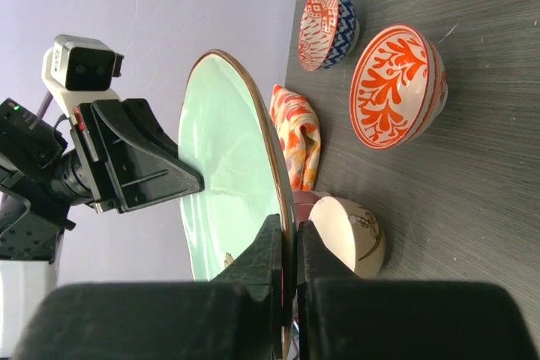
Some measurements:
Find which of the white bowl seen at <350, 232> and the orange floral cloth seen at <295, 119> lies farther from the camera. The orange floral cloth.
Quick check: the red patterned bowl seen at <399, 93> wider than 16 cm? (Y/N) N.
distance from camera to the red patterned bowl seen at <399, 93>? 34.5 cm.
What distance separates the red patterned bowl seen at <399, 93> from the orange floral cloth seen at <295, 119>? 21.2 cm.
